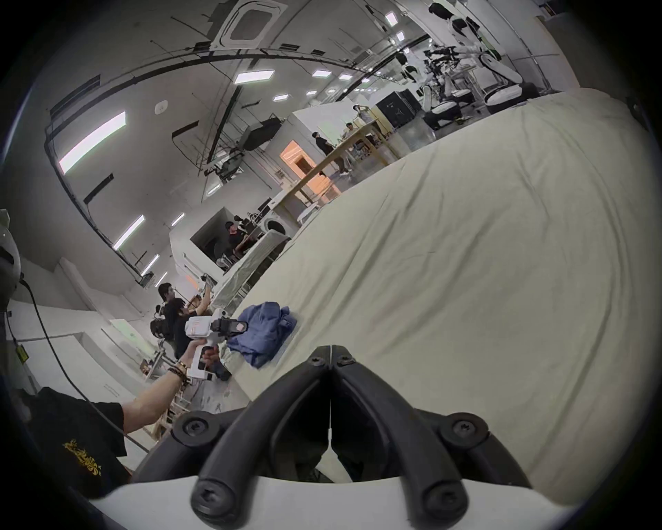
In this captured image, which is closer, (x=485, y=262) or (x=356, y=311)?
(x=485, y=262)

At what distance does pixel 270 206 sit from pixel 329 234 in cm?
226.1

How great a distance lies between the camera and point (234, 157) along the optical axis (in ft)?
20.64

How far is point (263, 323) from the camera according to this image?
1.424 feet

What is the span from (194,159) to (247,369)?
8245 mm

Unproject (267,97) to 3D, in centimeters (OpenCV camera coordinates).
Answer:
(-252.5, -667.8, 563.0)

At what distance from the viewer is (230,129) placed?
571.4 centimetres

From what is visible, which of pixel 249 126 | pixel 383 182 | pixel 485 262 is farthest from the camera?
pixel 249 126

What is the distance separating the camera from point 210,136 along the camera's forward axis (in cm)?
497.0

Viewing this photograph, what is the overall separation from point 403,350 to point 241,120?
28.471 feet

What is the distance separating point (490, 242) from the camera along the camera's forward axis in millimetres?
212

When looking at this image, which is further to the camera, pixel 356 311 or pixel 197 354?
pixel 197 354

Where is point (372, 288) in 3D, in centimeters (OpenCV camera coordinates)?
(7.3, 4.1, 33.3)

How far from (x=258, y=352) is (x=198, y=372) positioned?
24.0 centimetres

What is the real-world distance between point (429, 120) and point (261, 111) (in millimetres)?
6580

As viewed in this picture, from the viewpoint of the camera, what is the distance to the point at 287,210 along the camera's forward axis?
269.1 cm

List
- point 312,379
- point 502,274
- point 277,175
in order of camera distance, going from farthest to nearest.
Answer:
point 277,175 > point 502,274 > point 312,379

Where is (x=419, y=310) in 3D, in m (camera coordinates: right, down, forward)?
(0.115, 0.059, 0.235)

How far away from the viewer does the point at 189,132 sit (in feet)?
14.87

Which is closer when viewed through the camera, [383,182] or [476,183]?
[476,183]

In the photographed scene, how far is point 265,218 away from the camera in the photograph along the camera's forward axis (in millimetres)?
2901

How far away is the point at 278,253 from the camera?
2.23 meters

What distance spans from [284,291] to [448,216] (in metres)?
0.54
